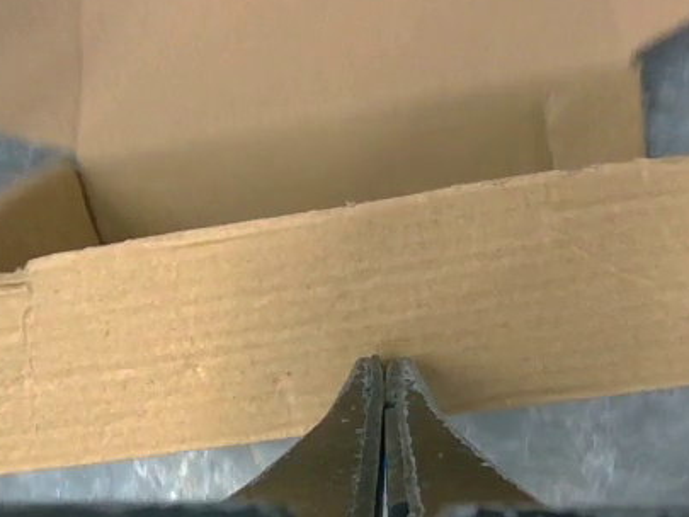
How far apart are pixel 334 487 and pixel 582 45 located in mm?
188

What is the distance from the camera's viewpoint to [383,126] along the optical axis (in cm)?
23.1

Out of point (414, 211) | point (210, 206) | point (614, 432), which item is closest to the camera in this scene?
point (414, 211)

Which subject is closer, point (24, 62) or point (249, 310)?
point (249, 310)

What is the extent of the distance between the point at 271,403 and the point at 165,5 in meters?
0.156

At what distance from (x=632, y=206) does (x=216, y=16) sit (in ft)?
0.535

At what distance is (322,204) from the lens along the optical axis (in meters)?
0.233

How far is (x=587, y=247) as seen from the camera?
5.43 inches

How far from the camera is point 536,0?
0.233 meters

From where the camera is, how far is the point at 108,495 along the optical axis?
239 mm

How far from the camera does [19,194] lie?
0.205m

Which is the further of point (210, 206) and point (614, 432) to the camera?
point (210, 206)

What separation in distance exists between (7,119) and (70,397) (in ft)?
0.410

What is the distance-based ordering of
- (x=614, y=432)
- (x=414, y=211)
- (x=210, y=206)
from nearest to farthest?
(x=414, y=211) < (x=614, y=432) < (x=210, y=206)

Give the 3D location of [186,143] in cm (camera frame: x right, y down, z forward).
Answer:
(-4.9, -3.6, 23.7)

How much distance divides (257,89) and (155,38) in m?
0.040

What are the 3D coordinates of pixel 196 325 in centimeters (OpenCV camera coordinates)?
(-3.0, 1.4, 15.0)

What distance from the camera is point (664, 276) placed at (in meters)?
0.139

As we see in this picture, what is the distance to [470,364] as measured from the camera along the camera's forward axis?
0.148m

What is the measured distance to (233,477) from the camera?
0.233 metres

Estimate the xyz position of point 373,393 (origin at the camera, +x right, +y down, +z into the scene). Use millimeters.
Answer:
(5, 22, 120)

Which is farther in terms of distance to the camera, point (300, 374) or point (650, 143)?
point (650, 143)
